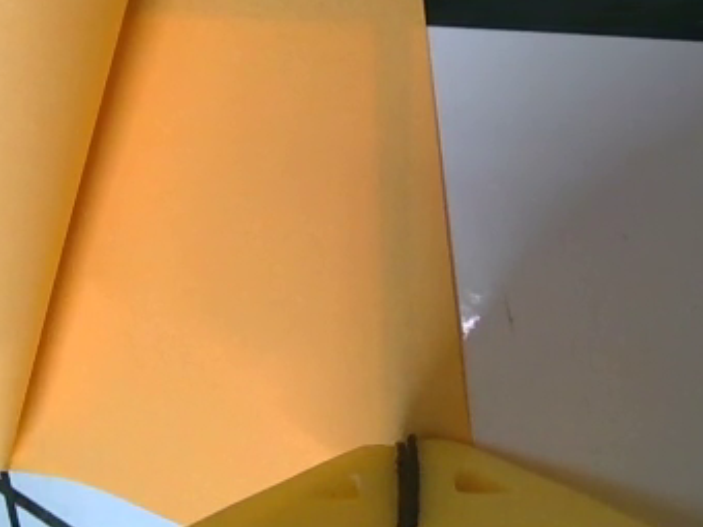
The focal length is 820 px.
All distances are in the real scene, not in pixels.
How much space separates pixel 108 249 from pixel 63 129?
0.92 inches

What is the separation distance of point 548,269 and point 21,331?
87mm

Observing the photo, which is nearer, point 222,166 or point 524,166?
point 524,166

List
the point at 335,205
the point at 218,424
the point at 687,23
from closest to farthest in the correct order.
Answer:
the point at 687,23
the point at 335,205
the point at 218,424

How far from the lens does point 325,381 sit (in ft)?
0.331

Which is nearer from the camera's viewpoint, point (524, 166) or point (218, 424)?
point (524, 166)

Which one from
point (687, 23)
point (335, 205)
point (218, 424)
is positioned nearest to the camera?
point (687, 23)

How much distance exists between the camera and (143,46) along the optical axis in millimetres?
101

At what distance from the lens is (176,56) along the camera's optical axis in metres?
0.098

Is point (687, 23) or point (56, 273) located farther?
point (56, 273)

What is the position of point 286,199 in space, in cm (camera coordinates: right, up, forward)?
(-0.7, 0.8, 9.5)

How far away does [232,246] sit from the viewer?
0.104 m

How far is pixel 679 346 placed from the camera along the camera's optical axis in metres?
0.071

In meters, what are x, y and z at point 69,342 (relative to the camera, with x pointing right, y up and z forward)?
(-0.045, -0.012, 0.136)

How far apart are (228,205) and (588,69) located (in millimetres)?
50

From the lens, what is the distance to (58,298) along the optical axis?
0.438 feet

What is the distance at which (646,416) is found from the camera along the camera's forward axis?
7.6cm

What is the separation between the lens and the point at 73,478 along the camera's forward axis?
0.153 metres

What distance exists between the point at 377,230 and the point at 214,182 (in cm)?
2.5

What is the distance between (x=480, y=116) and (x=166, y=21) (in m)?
0.043

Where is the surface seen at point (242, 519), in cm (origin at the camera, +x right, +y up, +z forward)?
(-1.0, -2.3, 7.6)

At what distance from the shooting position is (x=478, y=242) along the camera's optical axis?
81mm
